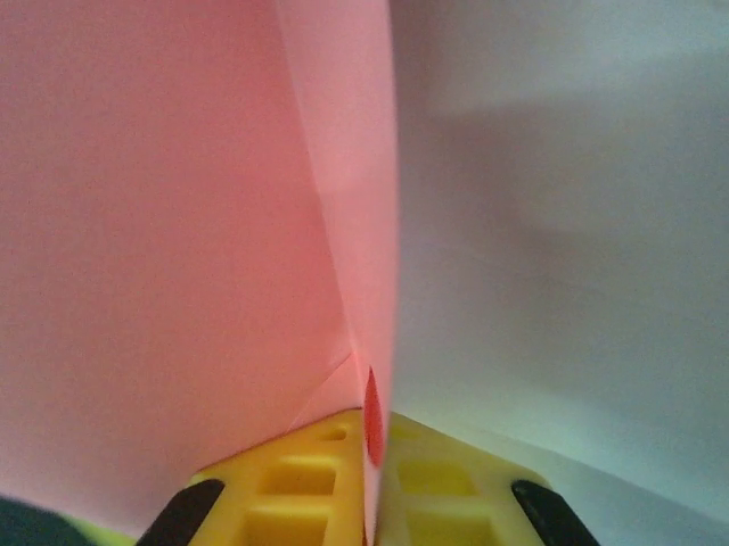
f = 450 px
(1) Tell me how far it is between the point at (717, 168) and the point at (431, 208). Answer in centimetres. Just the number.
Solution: 3.5
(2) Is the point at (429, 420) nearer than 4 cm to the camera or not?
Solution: no
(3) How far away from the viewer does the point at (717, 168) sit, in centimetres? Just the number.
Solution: 4.7
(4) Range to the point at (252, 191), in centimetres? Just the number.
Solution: 7.4
